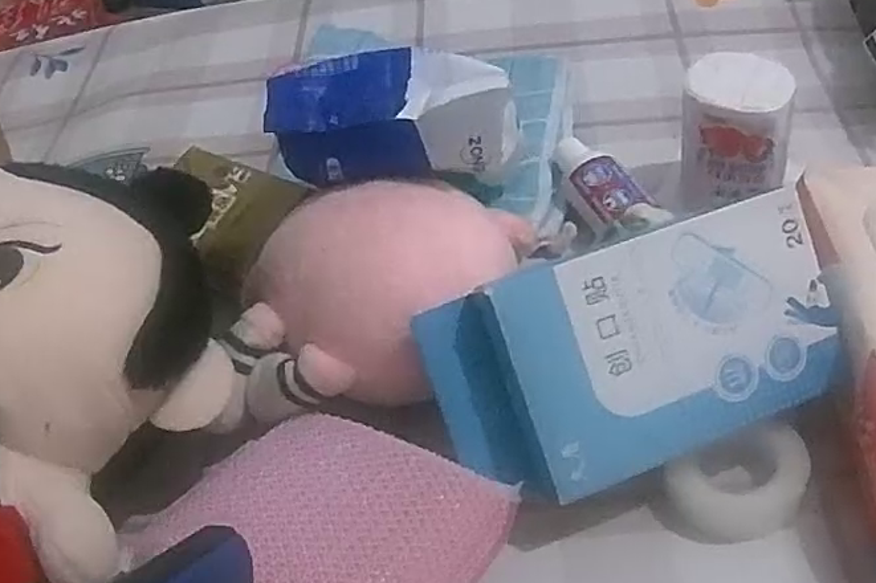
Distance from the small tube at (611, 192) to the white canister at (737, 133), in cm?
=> Roughly 6 centimeters in a straight line.
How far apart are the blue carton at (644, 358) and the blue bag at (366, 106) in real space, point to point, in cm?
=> 14 centimeters or so.
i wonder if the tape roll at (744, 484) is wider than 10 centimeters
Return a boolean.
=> False
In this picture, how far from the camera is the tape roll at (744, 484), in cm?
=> 35 centimeters or so.
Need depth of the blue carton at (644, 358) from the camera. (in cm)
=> Roughly 34 centimeters from the viewpoint.
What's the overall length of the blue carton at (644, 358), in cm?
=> Estimated 15 centimeters.
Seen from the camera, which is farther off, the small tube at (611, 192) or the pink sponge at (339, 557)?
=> My answer is the small tube.
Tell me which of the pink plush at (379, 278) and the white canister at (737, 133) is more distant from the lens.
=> the white canister
